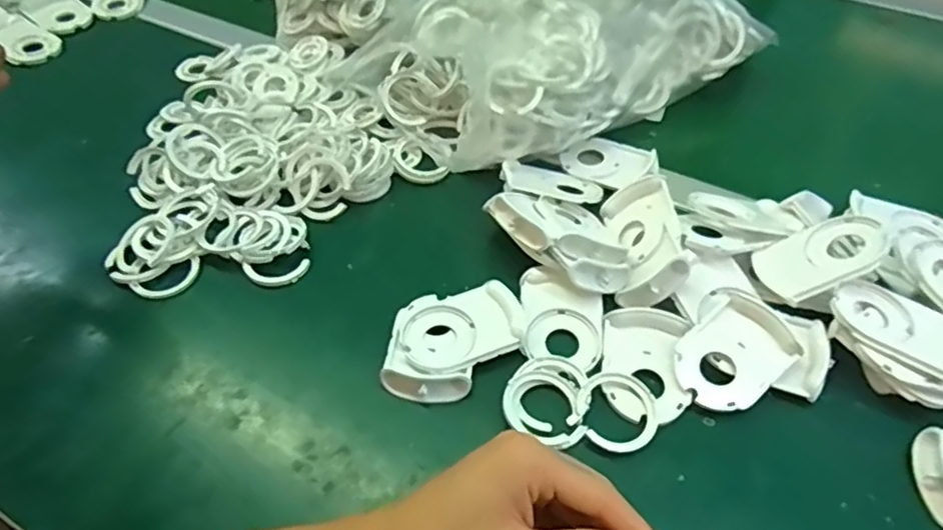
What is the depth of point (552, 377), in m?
0.416
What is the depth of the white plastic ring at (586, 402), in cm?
41.3
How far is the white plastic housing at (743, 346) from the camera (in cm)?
43.3
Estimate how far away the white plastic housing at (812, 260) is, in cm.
45.6
